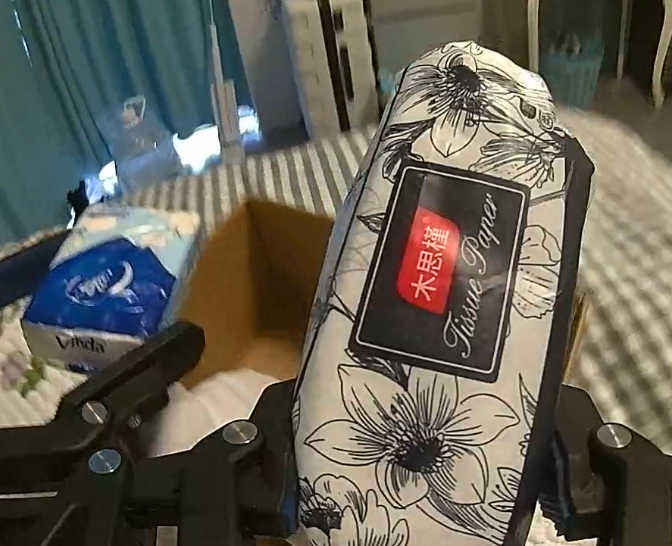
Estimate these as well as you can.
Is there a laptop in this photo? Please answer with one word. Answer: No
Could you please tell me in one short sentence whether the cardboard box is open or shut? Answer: The cardboard box is open.
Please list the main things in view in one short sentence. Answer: In view are a black-and-white floral tissue pack held by a black gripper, a blue Vinda pack, a cardboard box, checked fabric and teal curtains.
I want to know how far point column 148, row 203 is from the camera. Answer: 49.7 cm
